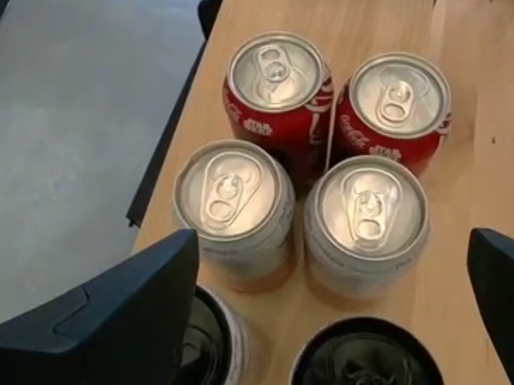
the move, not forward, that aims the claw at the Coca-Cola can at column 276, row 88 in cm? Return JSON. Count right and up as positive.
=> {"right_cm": -1.6, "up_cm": 1.2}
